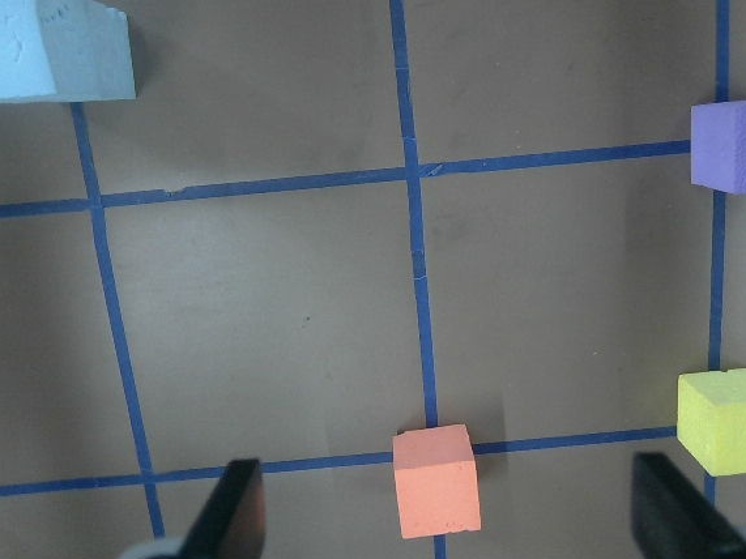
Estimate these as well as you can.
(1) In a straight line, how far is the orange cube from the fingertips? Round it.
Solution: 31 cm
